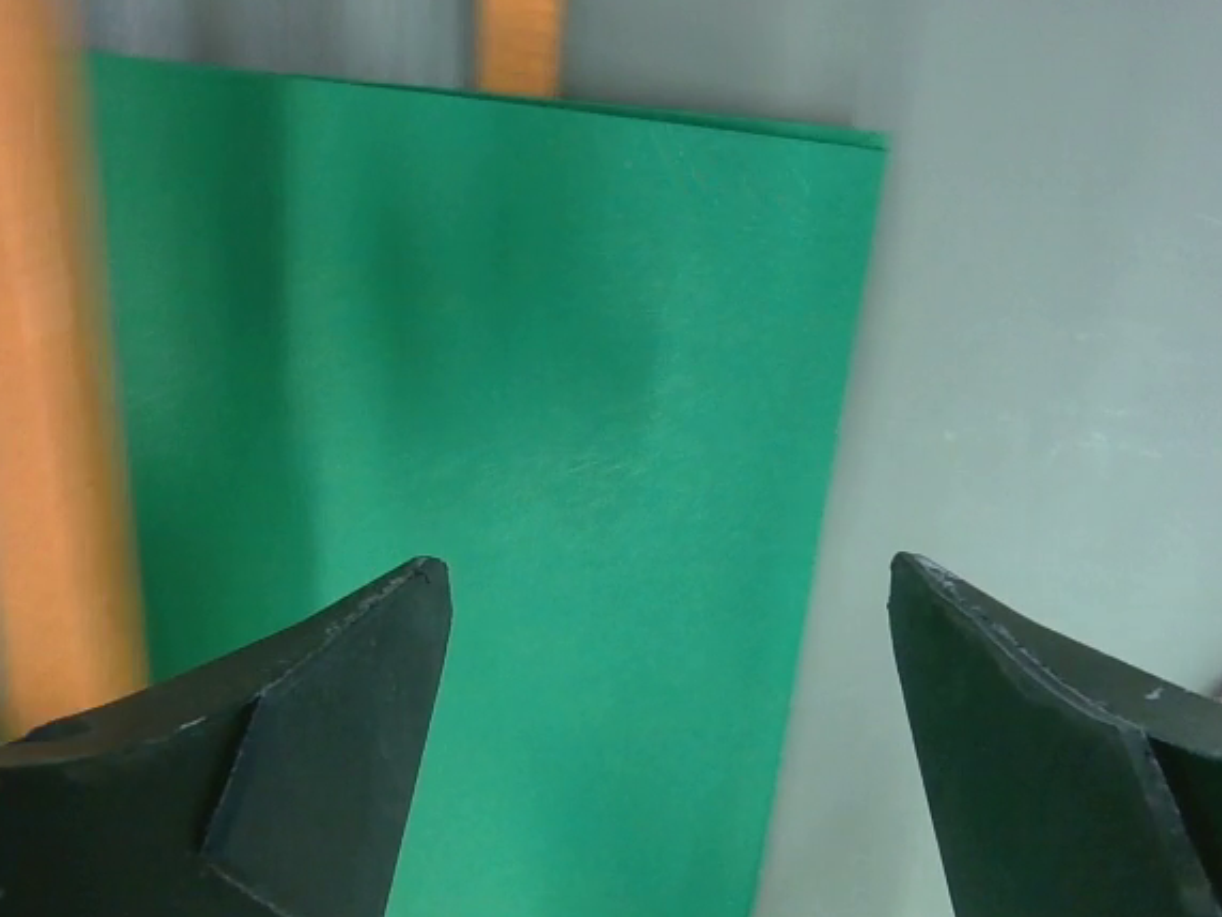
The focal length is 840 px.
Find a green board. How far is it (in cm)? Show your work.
Location: (500, 490)
Endpoints: (136, 507), (810, 577)
Size in pixels = sqrt((810 - 136)^2 + (577 - 507)^2) = 678 px
Actual size: about 19.8 cm
Depth = focal length * actual size / size in pixels = 840 * 19.8 / 678 = 24.5 cm
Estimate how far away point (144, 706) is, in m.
0.083
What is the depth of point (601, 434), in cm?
24.4
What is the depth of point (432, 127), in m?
0.210
